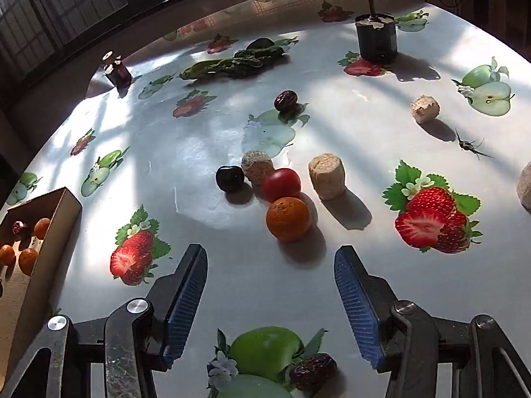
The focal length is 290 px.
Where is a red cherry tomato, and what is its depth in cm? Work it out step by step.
Position in the image: (282, 183)
Opposite edges: (261, 189), (299, 178)
Size in the image = √((299 - 261)² + (189 - 178)²) = 40 px
Real size ≈ 3.2 cm
Distance from the camera = focal length · real size / size in the image = 290 · 3.2 / 40 = 23.2 cm
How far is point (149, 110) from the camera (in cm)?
47.5
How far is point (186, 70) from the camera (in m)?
0.49
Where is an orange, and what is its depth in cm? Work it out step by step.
Position in the image: (287, 216)
Opposite edges: (288, 197), (288, 242)
Size in the image = 242 - 197 = 45 px
Real size ≈ 3.3 cm
Distance from the camera = focal length · real size / size in the image = 290 · 3.3 / 45 = 21.3 cm
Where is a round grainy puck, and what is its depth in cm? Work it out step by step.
Position in the image: (326, 168)
Opposite edges: (321, 154), (334, 198)
Size in the image = √((334 - 321)² + (198 - 154)²) = 46 px
Real size ≈ 3.7 cm
Distance from the camera = focal length · real size / size in the image = 290 · 3.7 / 46 = 23.3 cm
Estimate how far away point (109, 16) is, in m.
1.24
